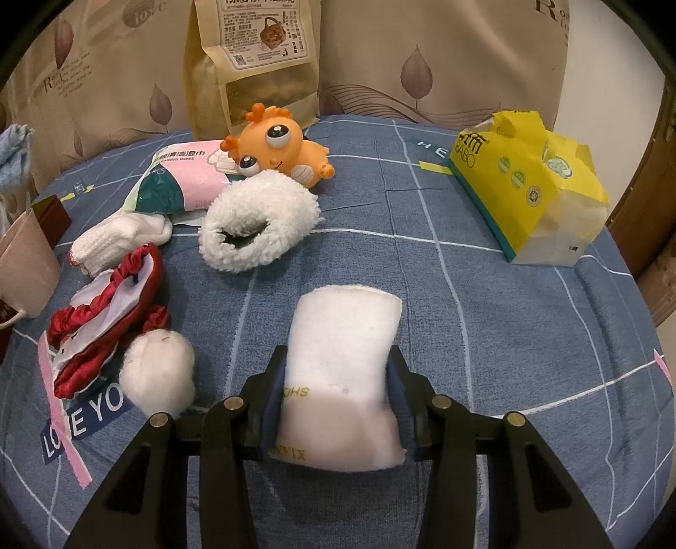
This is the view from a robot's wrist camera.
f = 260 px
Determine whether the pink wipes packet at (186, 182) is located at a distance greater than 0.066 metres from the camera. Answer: yes
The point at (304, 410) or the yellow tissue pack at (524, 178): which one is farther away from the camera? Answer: the yellow tissue pack at (524, 178)
